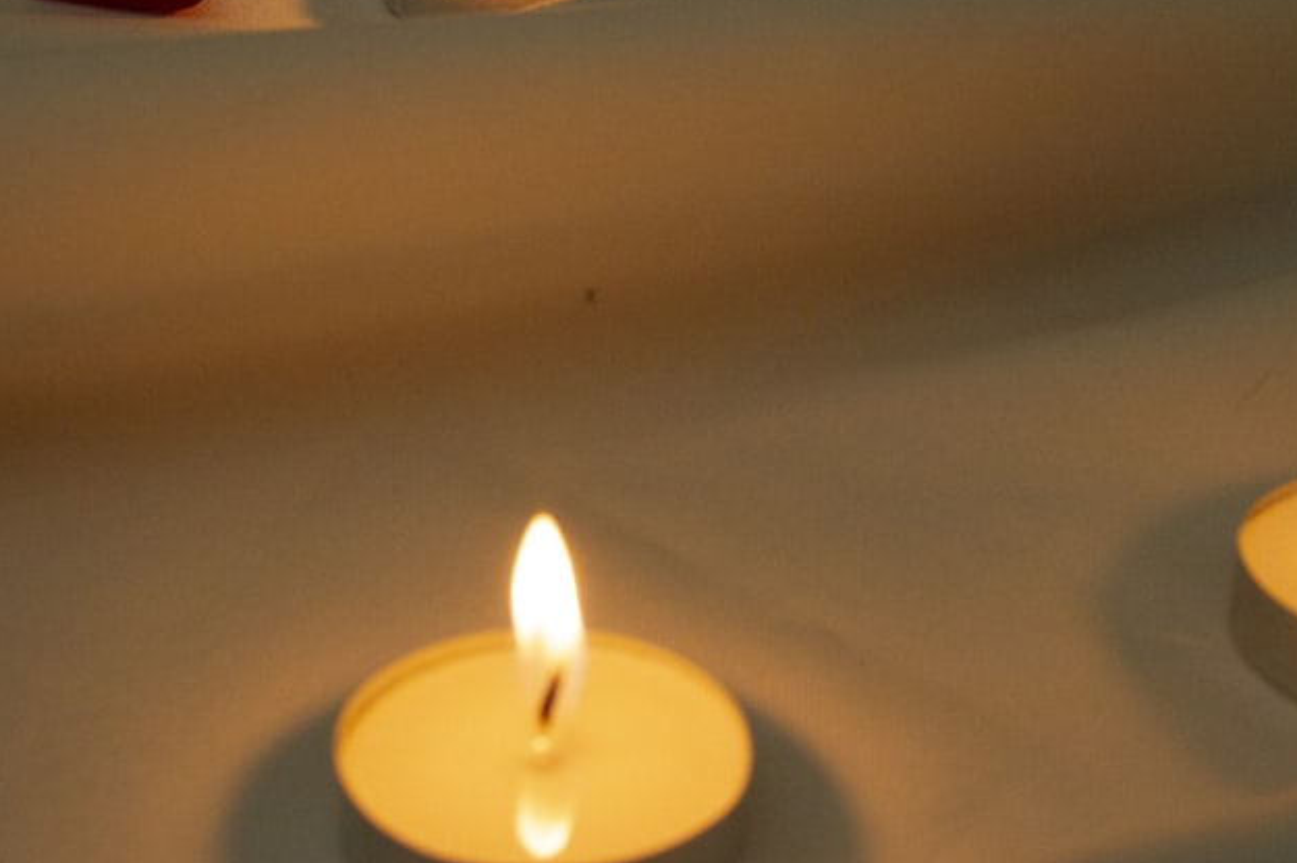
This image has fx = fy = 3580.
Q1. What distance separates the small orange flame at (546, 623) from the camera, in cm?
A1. 35.5cm

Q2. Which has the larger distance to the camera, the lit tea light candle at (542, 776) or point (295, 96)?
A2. Point (295, 96)

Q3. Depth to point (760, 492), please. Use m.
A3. 0.400m

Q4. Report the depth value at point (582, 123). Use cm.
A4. 41.8cm

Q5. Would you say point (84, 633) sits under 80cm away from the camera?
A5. Yes

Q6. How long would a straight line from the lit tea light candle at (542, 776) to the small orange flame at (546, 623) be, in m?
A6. 0.015m

